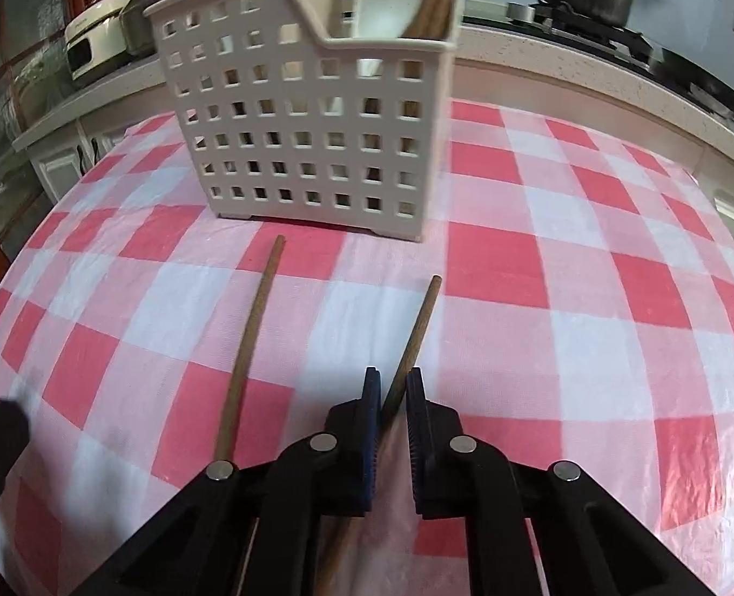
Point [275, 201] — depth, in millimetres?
around 182 mm

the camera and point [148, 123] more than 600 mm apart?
no

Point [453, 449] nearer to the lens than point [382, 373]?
yes

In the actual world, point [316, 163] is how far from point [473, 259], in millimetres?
around 96 mm

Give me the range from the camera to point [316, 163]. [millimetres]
around 154 mm

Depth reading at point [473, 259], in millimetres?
around 172 mm

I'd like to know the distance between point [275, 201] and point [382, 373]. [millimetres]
around 115 mm

